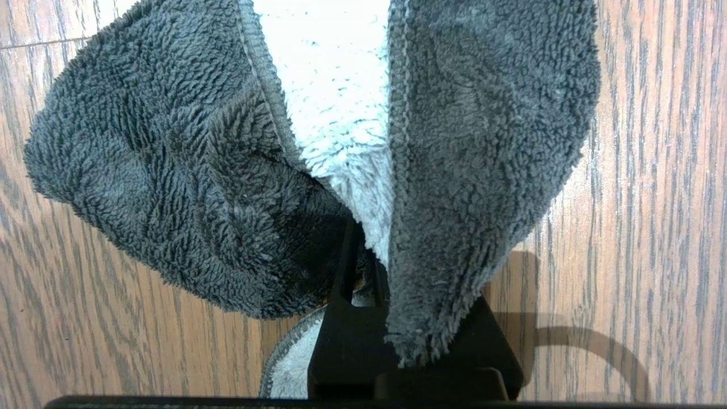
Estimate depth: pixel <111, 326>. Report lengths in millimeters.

146

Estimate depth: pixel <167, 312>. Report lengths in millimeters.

143

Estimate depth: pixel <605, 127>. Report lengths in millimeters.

128

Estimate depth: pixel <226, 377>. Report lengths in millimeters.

144

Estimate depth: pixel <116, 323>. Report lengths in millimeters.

146

